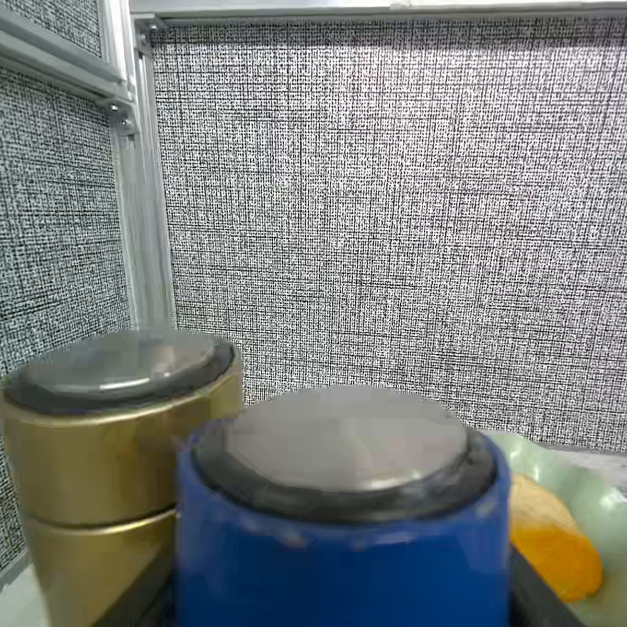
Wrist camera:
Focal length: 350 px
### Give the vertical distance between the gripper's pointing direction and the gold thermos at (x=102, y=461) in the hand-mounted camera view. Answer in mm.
23 mm up

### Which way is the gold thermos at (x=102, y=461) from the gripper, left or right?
left

